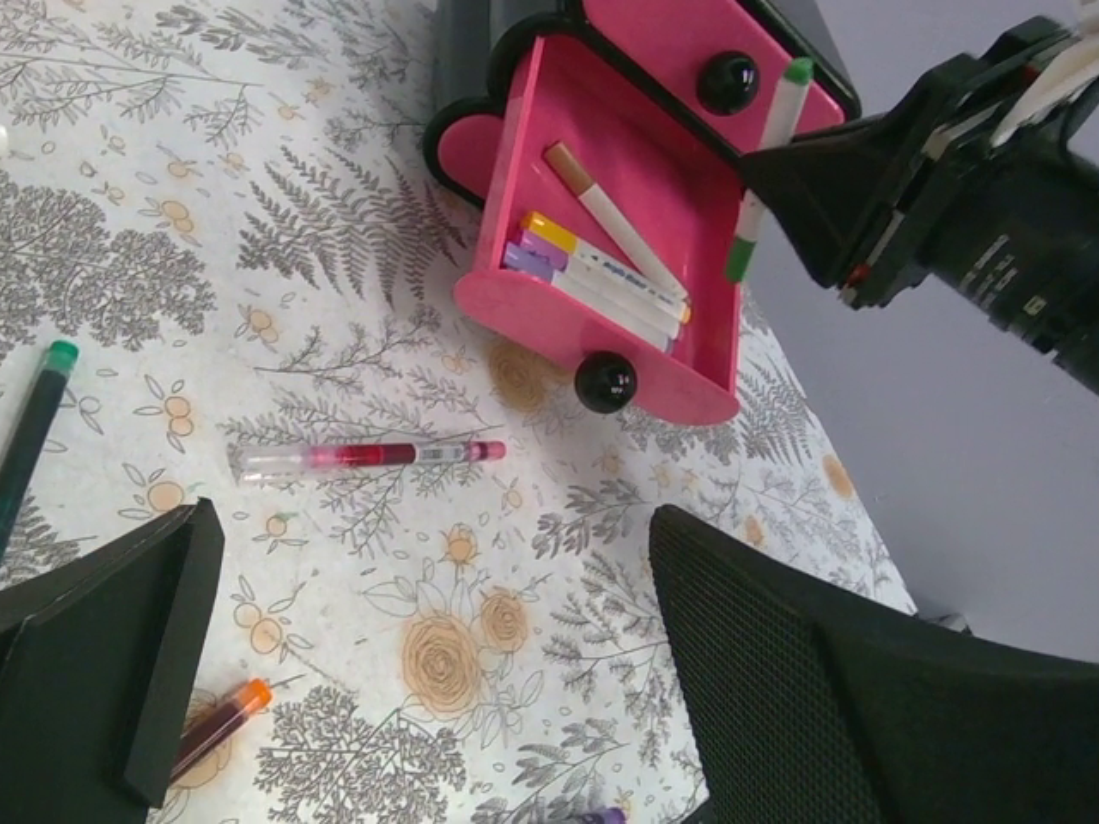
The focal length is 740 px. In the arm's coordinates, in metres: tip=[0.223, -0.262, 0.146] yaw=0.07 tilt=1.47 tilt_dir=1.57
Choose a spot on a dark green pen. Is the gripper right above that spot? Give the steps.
Dark green pen: at (18, 472)
Going straight down, the gripper lands at: (183, 658)
Gap right in the image: about -0.065 m
Gap up in the image: about 0.045 m
Image right, in the arm's axes = (cos(yaw), sin(yaw)) = (cos(0.07), sin(0.07)) = (0.998, 0.070)
Image up, in the arm's axes = (-sin(yaw), cos(yaw)) = (-0.070, 0.998)
Move = gap right * image right + gap up * image up = -0.065 * (0.998, 0.070) + 0.045 * (-0.070, 0.998) = (-0.068, 0.040) m
New position = tip + move = (0.223, -0.262) + (-0.068, 0.040) = (0.155, -0.222) m
Distance to move = sqrt((-0.068)^2 + 0.040^2) = 0.079 m
Lined up (within 0.02 m)? 0.079 >= 0.02, so no
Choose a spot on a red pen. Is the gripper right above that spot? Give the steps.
Red pen: at (371, 455)
Going straight down, the gripper lands at: (183, 658)
Gap right in the image: about 0.061 m
Gap up in the image: about 0.094 m
Image right, in the arm's axes = (cos(yaw), sin(yaw)) = (cos(0.07), sin(0.07)) = (0.998, 0.070)
Image up, in the arm's axes = (-sin(yaw), cos(yaw)) = (-0.070, 0.998)
Move = gap right * image right + gap up * image up = 0.061 * (0.998, 0.070) + 0.094 * (-0.070, 0.998) = (0.054, 0.098) m
New position = tip + move = (0.223, -0.262) + (0.054, 0.098) = (0.277, -0.164) m
Distance to move = sqrt(0.054^2 + 0.098^2) = 0.112 m
Lined up (within 0.02 m)? 0.112 >= 0.02, so no
